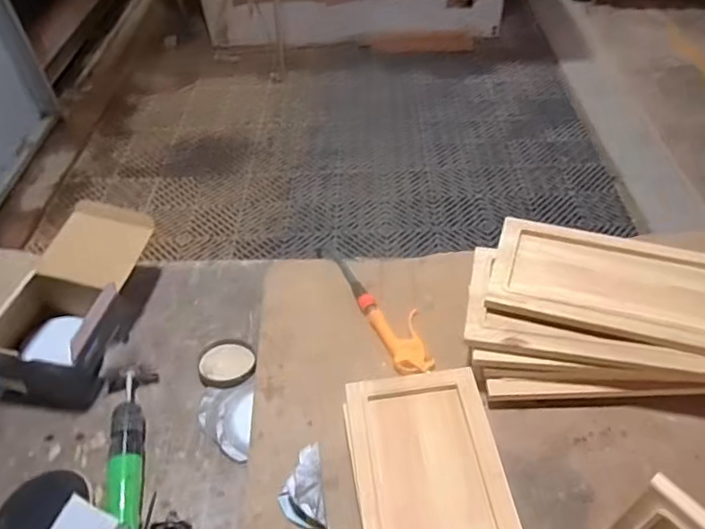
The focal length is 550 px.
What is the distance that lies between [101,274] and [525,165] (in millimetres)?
2202

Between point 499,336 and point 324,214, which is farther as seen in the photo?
point 324,214

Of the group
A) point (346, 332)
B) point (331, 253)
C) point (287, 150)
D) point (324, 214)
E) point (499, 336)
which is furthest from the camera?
point (287, 150)

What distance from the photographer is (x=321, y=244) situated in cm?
222.8

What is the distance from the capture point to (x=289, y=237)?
7.492 ft

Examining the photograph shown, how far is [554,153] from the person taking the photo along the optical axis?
2700mm

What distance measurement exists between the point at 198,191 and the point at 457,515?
6.958ft

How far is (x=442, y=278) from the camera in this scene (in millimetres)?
991

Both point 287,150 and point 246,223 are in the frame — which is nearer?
point 246,223

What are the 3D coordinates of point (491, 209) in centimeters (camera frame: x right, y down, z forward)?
(61.2, -24.0, 236.1)

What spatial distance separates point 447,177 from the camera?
253.6 cm

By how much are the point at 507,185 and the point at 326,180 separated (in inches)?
32.92

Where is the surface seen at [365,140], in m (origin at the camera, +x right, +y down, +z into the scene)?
(0.068, -0.615, 2.740)

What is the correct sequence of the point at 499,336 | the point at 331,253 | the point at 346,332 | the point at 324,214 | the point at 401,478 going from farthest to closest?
the point at 324,214, the point at 331,253, the point at 346,332, the point at 499,336, the point at 401,478

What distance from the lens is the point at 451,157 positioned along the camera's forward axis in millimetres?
2668

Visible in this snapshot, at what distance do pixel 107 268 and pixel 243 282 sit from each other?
0.221m

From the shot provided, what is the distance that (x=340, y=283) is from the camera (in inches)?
37.79

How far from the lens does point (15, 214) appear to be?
2.407 m

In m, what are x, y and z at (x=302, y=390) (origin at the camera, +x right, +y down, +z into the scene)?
(-0.073, 0.189, 0.828)

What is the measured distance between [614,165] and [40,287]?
2460 mm

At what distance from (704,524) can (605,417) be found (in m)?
0.280

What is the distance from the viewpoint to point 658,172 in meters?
2.407

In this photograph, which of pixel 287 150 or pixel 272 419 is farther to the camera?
pixel 287 150
